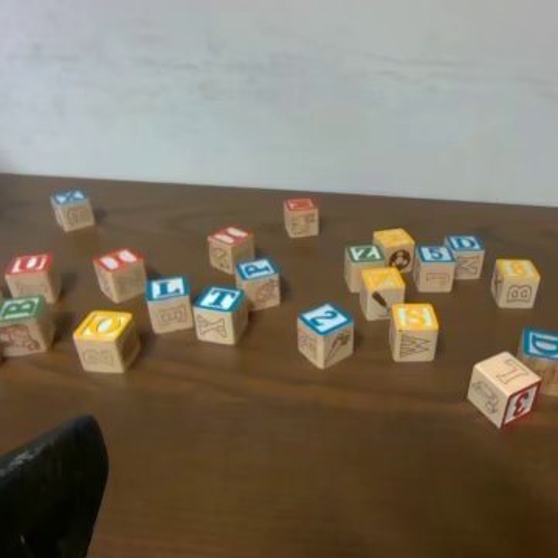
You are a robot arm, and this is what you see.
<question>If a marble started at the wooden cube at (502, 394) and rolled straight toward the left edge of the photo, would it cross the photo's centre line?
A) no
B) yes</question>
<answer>B</answer>
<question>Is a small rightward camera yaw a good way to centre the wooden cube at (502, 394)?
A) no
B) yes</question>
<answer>B</answer>
